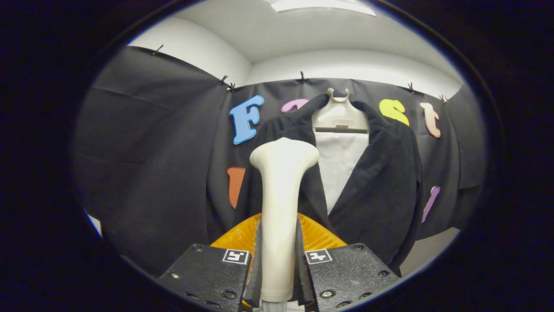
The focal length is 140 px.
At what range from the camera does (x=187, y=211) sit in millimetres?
589

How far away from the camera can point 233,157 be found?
0.767 metres

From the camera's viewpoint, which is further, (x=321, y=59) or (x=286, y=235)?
(x=321, y=59)

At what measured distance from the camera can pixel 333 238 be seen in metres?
0.084

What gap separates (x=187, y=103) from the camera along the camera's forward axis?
63.3 centimetres

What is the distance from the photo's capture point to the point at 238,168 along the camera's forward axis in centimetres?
70.6

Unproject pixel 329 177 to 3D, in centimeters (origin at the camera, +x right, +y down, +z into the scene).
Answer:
(8.9, 4.0, 24.2)

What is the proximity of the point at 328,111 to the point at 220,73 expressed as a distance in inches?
59.59

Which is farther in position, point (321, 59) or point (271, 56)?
point (271, 56)

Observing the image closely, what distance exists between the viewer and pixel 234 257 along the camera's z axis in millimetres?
56

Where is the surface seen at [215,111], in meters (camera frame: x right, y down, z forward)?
(-0.452, -0.370, 0.834)

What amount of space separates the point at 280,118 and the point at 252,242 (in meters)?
0.294

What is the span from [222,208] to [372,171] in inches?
29.71

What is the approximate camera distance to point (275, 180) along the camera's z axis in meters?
0.129

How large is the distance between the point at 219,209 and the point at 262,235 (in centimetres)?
72.8

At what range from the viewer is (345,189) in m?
0.223

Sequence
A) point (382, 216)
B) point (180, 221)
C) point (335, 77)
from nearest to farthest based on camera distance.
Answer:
point (382, 216), point (180, 221), point (335, 77)
